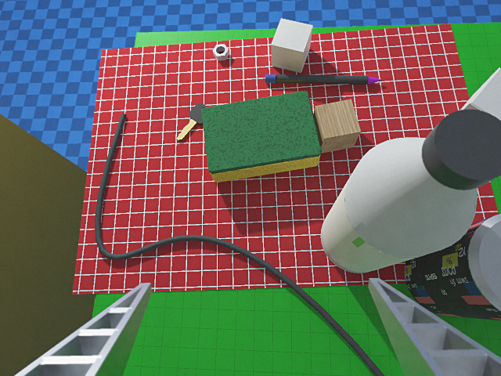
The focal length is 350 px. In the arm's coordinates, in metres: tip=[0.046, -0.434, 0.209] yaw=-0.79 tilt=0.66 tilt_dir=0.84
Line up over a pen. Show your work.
Pen: pixel (320, 79)
Spot straight below the gripper: (269, 293)
Gap right in the picture: about 0.065 m
Gap up in the picture: about 0.223 m
Picture right, in the arm's axes = (cos(yaw), sin(yaw)) = (cos(-0.79), sin(-0.79)) = (0.704, -0.710)
Picture up, in the arm's axes = (-sin(yaw), cos(yaw)) = (0.710, 0.704)
Move = gap right * picture right + gap up * picture up = 0.065 * (0.704, -0.710) + 0.223 * (0.710, 0.704) = (0.204, 0.111) m
New position = tip + move = (0.046, -0.434) + (0.204, 0.111) = (0.250, -0.323) m
Distance to move = sqrt(0.204^2 + 0.111^2) = 0.232 m
Lined up before moving (within 0.02 m)? 0.232 >= 0.02, so no
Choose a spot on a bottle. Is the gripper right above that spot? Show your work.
Bottle: pixel (413, 193)
Spot straight below the gripper: (269, 293)
Gap right in the picture: about 0.073 m
Gap up in the picture: about 0.039 m
Picture right, in the arm's axes = (cos(yaw), sin(yaw)) = (cos(-0.79), sin(-0.79)) = (0.704, -0.710)
Picture up, in the arm's axes = (-sin(yaw), cos(yaw)) = (0.710, 0.704)
Move = gap right * picture right + gap up * picture up = 0.073 * (0.704, -0.710) + 0.039 * (0.710, 0.704) = (0.079, -0.024) m
New position = tip + move = (0.046, -0.434) + (0.079, -0.024) = (0.125, -0.458) m
Distance to move = sqrt(0.079^2 + (-0.024)^2) = 0.083 m
Lined up (within 0.02 m)? 0.083 >= 0.02, so no
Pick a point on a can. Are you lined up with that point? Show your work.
Can: pixel (461, 275)
Spot straight below the gripper: (269, 293)
Gap right in the picture: about 0.124 m
Gap up in the picture: about 0.006 m
Picture right, in the arm's axes = (cos(yaw), sin(yaw)) = (cos(-0.79), sin(-0.79)) = (0.704, -0.710)
Picture up, in the arm's axes = (-sin(yaw), cos(yaw)) = (0.710, 0.704)
Move = gap right * picture right + gap up * picture up = 0.124 * (0.704, -0.710) + 0.006 * (0.710, 0.704) = (0.092, -0.084) m
New position = tip + move = (0.046, -0.434) + (0.092, -0.084) = (0.138, -0.518) m
Distance to move = sqrt(0.092^2 + (-0.084)^2) = 0.125 m
Lined up (within 0.02 m)? 0.125 >= 0.02, so no
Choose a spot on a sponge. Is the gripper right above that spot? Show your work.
Sponge: pixel (261, 136)
Spot straight below the gripper: (269, 293)
Gap right in the picture: about -0.002 m
Gap up in the picture: about 0.146 m
Picture right, in the arm's axes = (cos(yaw), sin(yaw)) = (cos(-0.79), sin(-0.79)) = (0.704, -0.710)
Picture up, in the arm's axes = (-sin(yaw), cos(yaw)) = (0.710, 0.704)
Move = gap right * picture right + gap up * picture up = -0.002 * (0.704, -0.710) + 0.146 * (0.710, 0.704) = (0.102, 0.104) m
New position = tip + move = (0.046, -0.434) + (0.102, 0.104) = (0.148, -0.330) m
Distance to move = sqrt(0.102^2 + 0.104^2) = 0.146 m
Lined up (within 0.02 m)? 0.146 >= 0.02, so no
